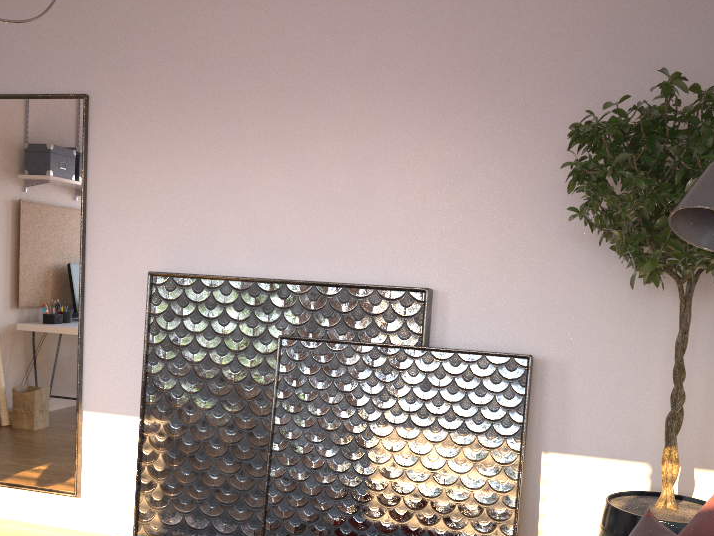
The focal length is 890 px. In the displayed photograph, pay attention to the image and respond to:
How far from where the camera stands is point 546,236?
138 inches

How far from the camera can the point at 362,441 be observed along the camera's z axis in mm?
3485

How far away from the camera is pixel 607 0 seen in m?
3.46

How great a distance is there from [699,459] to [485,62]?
1.74 meters

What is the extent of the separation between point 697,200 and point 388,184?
1.78 metres

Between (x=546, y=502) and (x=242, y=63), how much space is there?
222cm

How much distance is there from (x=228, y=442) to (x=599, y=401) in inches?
60.7

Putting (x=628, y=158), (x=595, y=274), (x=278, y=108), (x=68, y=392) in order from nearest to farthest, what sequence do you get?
(x=628, y=158)
(x=595, y=274)
(x=278, y=108)
(x=68, y=392)

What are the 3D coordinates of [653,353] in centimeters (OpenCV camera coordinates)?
(113, 33, 340)

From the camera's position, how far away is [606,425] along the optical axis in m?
3.44

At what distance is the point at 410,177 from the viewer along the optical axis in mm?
3658

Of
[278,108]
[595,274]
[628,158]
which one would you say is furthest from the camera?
[278,108]

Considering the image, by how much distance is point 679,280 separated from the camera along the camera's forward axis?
301 centimetres

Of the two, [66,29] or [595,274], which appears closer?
[595,274]

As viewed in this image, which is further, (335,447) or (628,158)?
(335,447)

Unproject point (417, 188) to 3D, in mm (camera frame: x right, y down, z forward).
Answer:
(245, -319, 3650)

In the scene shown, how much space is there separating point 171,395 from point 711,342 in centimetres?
221

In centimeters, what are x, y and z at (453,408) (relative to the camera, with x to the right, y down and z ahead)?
(37, 54, 341)

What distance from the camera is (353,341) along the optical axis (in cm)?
354

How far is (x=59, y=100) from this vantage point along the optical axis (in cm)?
408

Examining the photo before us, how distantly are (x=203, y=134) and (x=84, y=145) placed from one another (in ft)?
1.89

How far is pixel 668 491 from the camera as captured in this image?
119 inches

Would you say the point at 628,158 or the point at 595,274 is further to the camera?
the point at 595,274
